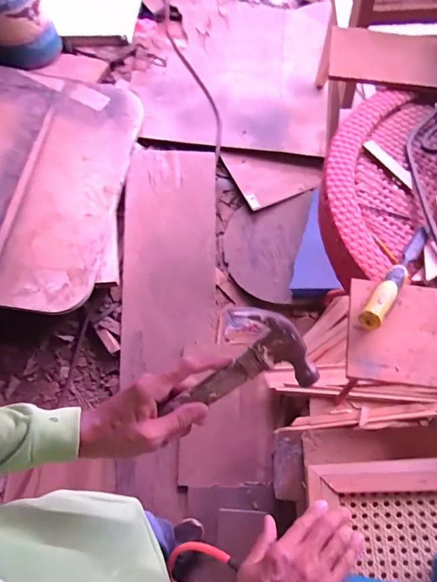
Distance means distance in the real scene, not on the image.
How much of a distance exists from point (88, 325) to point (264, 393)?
0.637 metres

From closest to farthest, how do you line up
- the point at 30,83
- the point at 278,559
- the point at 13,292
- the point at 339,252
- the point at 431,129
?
the point at 278,559 < the point at 339,252 < the point at 431,129 < the point at 13,292 < the point at 30,83

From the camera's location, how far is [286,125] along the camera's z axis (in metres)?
1.561

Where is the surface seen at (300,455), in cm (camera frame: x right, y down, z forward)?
(12.0, 24.0, 54.0)

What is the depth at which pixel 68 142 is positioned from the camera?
4.894 feet

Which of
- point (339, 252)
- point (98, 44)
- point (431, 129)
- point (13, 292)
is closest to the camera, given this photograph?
point (339, 252)

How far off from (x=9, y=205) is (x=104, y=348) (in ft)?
1.726

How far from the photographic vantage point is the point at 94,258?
1.333 metres

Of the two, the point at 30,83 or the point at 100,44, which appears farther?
the point at 100,44

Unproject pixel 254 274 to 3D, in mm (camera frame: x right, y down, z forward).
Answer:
(137, -48, 1422)

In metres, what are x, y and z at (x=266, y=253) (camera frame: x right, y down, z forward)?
(0.183, -0.122, 1.450)

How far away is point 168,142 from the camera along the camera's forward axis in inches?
60.95

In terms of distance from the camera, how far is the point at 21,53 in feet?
5.639

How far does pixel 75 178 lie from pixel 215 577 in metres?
1.375

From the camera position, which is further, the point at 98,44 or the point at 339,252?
the point at 98,44

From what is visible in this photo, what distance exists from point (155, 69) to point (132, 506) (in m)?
1.703

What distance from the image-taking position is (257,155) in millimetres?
1571

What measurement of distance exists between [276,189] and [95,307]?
77.4cm

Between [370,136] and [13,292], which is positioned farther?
[13,292]

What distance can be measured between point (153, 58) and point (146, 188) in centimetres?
65.1

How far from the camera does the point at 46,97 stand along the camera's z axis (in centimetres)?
158.3

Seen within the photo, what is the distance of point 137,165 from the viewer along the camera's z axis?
60.05 inches

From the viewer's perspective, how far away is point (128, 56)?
1.807 meters
